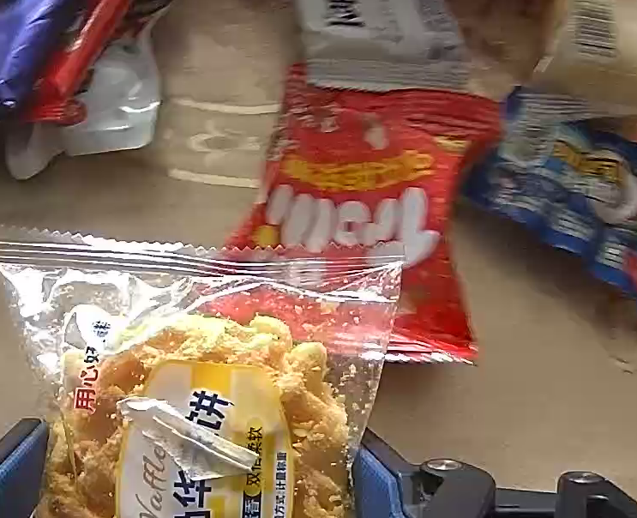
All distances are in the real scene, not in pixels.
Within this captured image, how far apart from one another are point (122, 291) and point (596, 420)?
0.143m

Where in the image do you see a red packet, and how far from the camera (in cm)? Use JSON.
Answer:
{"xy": [361, 189], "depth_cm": 18.8}

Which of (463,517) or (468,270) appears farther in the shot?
(468,270)

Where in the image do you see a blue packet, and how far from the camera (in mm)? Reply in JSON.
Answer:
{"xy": [601, 207], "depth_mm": 193}

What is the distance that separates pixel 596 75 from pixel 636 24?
0.029 m

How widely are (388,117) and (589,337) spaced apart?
9.4cm

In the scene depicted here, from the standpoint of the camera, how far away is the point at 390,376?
0.180 meters

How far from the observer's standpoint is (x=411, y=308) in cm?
17.3

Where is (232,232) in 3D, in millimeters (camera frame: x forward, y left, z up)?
(196, 26, 8)

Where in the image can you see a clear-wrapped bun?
(601,44)

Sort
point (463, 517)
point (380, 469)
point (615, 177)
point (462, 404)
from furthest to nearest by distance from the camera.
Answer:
point (615, 177)
point (462, 404)
point (380, 469)
point (463, 517)

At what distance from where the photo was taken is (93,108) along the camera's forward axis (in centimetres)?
19.2

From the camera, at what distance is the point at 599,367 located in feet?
0.611

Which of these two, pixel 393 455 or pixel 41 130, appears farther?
pixel 41 130

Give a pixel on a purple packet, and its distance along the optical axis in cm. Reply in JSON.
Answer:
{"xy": [9, 52], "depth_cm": 18.4}

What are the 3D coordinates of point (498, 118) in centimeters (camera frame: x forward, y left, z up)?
(20.9, -6.2, 4.7)

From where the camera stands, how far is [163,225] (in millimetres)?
195

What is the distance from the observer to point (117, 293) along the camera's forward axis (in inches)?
5.14

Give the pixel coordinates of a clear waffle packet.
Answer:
(207, 395)

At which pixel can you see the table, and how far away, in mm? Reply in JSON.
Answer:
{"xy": [584, 438], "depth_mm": 176}

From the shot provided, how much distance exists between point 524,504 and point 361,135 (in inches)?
5.10

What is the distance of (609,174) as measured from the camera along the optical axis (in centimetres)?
19.8

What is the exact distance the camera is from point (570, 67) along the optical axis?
195mm
